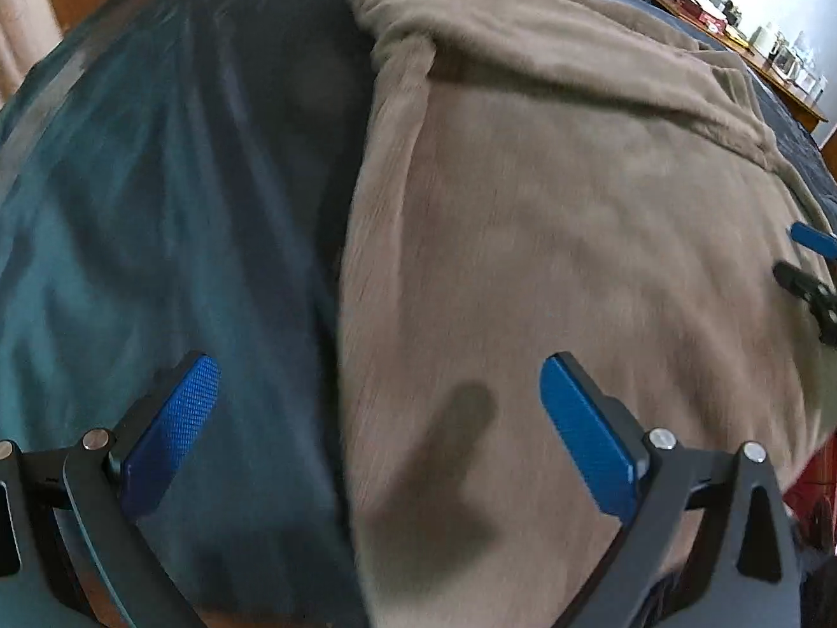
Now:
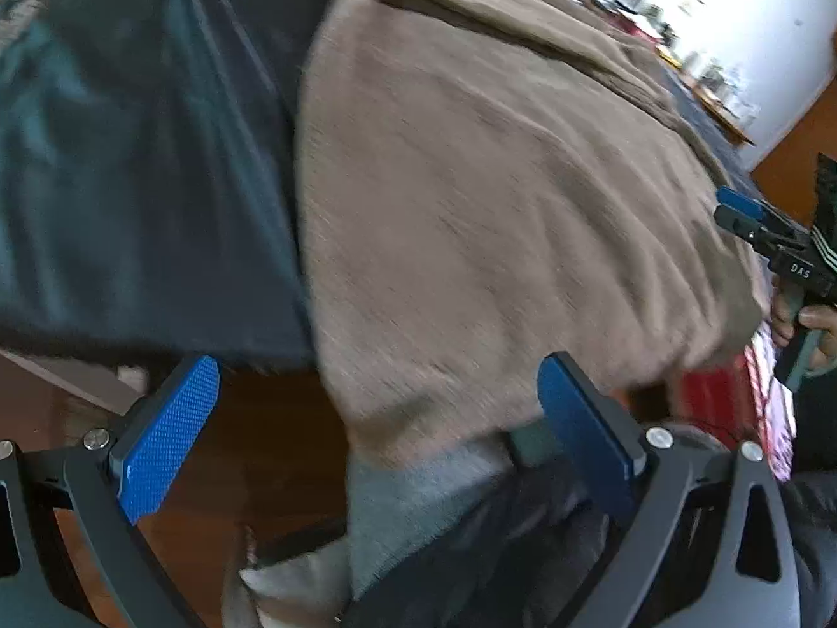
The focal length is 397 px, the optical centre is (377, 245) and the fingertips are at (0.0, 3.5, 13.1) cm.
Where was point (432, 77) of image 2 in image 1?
[511, 215]
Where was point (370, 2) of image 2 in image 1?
[421, 99]
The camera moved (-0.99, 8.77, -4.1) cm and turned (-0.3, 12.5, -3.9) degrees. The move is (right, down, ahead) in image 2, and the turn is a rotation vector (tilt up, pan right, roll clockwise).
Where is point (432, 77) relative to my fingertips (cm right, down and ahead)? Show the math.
Match in image 1: (511, 215)
Lens distortion: too large to triangulate
Depth ≈ 21.7 cm
Right of the camera ≈ 3.2 cm
Down from the camera ≈ -9.9 cm
Offset = (right, down, depth) - fingertips = (3.2, -9.9, 21.7) - (0.0, 3.5, 13.1) = (3.2, -13.4, 8.6) cm
Between the fingers? no
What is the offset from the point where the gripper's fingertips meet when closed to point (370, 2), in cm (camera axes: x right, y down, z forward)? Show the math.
Match in image 1: (421, 99)
Lens distortion: too large to triangulate
Depth ≈ 23.9 cm
Right of the camera ≈ -0.5 cm
Down from the camera ≈ -16.9 cm
Offset = (right, down, depth) - fingertips = (-0.5, -16.9, 23.9) - (0.0, 3.5, 13.1) = (-0.5, -20.4, 10.8) cm
Between the fingers? no
